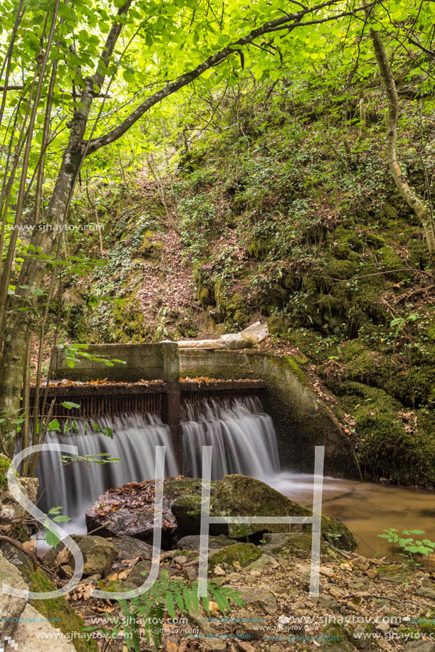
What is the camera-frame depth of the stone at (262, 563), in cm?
293.9
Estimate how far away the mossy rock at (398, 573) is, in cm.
291.4
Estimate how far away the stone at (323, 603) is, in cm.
232.6
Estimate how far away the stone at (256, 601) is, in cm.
228.9
